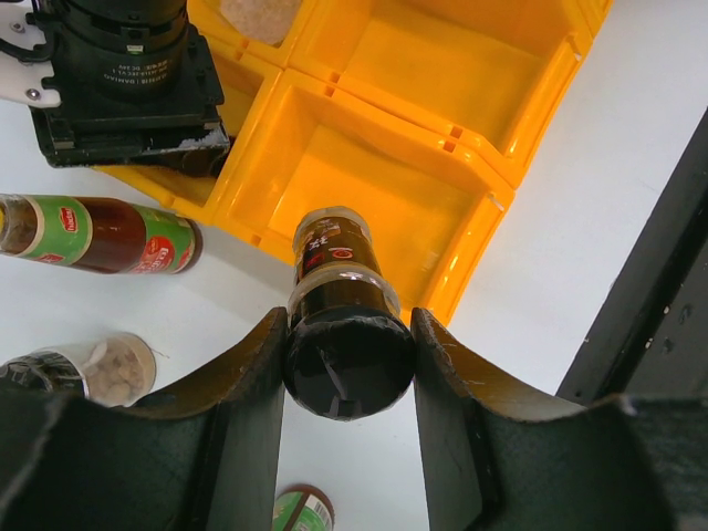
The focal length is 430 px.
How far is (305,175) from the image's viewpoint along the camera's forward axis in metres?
0.365

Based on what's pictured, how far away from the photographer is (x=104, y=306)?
39.3 cm

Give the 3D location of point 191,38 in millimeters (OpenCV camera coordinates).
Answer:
(-101, -140, 260)

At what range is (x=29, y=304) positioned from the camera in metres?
0.405

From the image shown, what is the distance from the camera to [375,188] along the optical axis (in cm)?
35.7

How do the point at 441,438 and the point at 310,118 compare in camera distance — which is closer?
the point at 441,438

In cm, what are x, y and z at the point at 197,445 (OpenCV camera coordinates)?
(-2.2, 2.4, 5.8)

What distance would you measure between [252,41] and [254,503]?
29.5 centimetres

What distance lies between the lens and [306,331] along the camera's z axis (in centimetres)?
12.2

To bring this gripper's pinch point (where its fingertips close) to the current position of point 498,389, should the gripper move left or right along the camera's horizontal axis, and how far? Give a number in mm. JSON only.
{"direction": "right", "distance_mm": 28}

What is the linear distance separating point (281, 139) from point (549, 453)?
0.973ft

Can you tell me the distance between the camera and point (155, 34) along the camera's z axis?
19.6cm

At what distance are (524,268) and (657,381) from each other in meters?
0.130

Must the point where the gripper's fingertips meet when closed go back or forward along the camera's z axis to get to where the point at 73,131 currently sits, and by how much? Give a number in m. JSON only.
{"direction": "forward", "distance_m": 0.075}

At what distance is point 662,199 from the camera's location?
33.2 centimetres

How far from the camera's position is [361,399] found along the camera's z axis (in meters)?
0.131

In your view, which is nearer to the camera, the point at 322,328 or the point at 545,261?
the point at 322,328

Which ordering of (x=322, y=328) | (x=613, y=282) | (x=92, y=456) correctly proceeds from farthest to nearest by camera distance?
(x=613, y=282) > (x=322, y=328) > (x=92, y=456)

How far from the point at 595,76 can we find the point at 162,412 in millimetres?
389

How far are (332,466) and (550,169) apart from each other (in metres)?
0.301

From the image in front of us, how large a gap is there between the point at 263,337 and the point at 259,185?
8.66 inches

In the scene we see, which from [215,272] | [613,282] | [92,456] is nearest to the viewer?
[92,456]

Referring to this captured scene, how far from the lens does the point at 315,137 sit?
0.364 metres

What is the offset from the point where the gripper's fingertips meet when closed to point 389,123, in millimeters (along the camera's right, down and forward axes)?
(23, -113, 133)

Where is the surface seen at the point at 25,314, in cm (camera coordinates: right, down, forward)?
(-31.4, 4.4, 40.5)

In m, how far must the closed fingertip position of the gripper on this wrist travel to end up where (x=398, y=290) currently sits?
0.207

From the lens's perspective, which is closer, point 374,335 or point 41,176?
point 374,335
